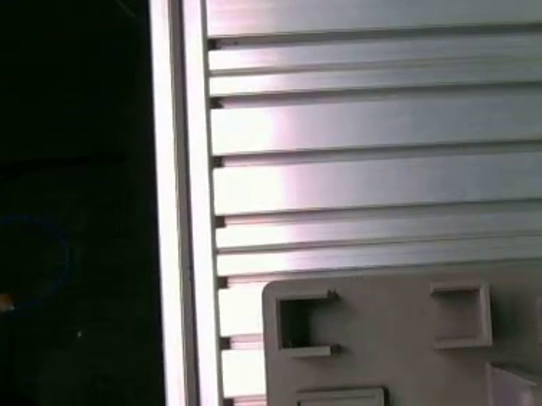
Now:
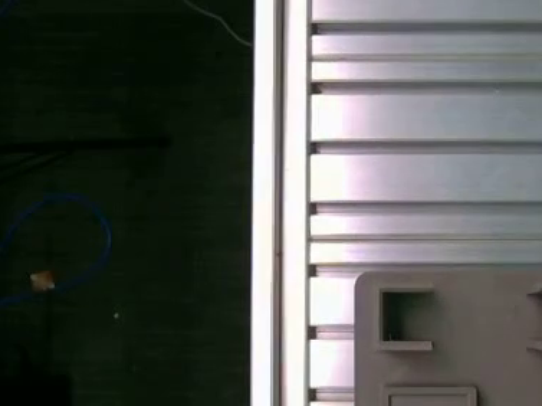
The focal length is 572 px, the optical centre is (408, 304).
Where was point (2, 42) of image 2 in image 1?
out of view
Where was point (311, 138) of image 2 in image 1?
[213, 152]
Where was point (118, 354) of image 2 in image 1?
[83, 373]
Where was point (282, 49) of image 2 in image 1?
[181, 65]
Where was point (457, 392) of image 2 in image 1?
[366, 394]
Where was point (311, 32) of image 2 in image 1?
[207, 47]
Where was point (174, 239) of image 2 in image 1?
[134, 254]
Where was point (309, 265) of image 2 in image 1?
[218, 277]
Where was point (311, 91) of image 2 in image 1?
[210, 106]
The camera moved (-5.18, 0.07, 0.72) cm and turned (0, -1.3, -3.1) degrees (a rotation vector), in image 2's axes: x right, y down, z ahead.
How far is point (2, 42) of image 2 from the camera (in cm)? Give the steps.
Same point in image 1: out of view, so can't triangulate
Depth by eye ≈ 125.5 cm
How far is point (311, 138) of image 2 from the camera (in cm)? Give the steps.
Same point in image 1: (213, 152)
Lens distortion: small
With the camera's turn undone = (213, 152) rotated by (0, 1.3, 3.1) degrees = (236, 143)
Parallax in x = 236 − 311 = -75 px
Pixels from centre = 236 − 408 = -172 px
Depth = (focal length × move right − pixels from centre × move ahead) ÷ parallax = (572 × (-5.18) − (-172) × 0.72) ÷ (-75) = (-2962.96 − (-123.84)) ÷ (-75) = -2839.12 ÷ (-75) = 37.9 cm
